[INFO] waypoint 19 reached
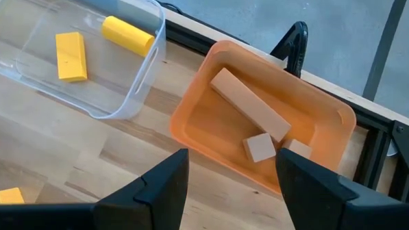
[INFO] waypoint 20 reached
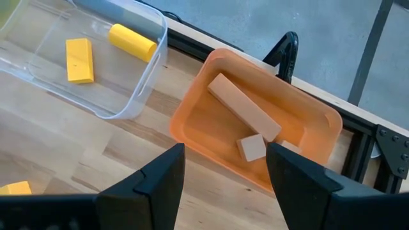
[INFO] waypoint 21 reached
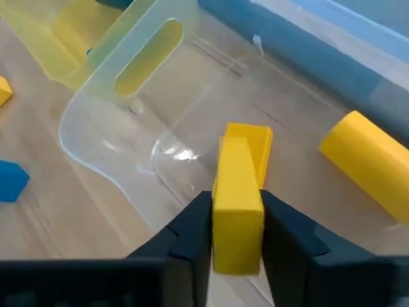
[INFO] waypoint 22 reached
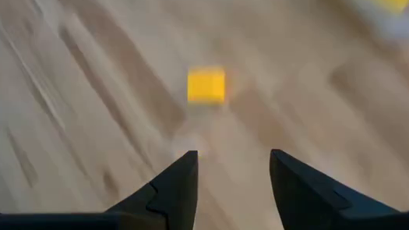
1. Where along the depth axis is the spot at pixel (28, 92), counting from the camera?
16.2 inches.
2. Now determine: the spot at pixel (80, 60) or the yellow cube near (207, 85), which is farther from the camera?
The spot at pixel (80, 60).
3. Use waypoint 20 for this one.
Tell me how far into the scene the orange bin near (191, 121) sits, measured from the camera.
12.1 inches.
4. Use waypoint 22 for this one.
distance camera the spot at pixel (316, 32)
9.3 inches.
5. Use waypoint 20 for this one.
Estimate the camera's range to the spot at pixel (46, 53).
12.1 inches.
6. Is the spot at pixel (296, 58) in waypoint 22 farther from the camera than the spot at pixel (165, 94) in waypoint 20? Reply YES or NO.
NO.
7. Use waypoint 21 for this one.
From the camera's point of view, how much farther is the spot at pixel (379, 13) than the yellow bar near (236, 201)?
3.6 inches.
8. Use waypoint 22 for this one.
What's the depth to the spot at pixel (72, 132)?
14.7 inches.
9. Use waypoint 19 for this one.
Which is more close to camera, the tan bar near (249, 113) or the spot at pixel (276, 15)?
The tan bar near (249, 113).
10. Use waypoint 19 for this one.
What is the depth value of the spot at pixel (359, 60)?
49.9 inches.
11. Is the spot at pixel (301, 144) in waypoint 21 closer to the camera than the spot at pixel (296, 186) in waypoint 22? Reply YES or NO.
NO.
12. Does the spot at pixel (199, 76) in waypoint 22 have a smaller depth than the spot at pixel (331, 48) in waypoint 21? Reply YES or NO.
NO.
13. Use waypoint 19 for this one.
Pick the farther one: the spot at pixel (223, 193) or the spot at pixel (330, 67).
The spot at pixel (330, 67).
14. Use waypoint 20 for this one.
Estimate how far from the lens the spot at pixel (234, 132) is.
12.2 inches.
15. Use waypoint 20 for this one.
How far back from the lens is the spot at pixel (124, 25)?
12.2 inches.
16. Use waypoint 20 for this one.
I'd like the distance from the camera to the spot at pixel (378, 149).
12.0 inches.
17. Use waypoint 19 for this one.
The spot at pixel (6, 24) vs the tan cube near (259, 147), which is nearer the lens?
The tan cube near (259, 147).
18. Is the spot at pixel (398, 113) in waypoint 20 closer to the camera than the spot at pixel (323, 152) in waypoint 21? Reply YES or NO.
NO.
